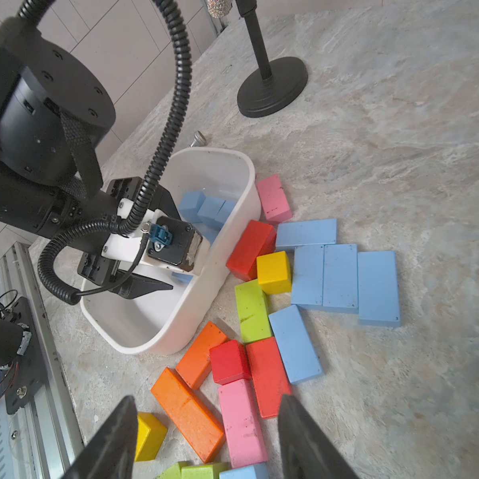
**Question:** Reading the camera's view from left to right, is the gripper reached after the long matte sky-blue brick seen at <377, 263>?
**Answer:** no

**Question:** Suppose someone pokes the long matte sky-blue brick seen at <377, 263> so it slides right in the picture; does it go toward the centre or away from the centre of the frame?
**Answer:** away from the centre

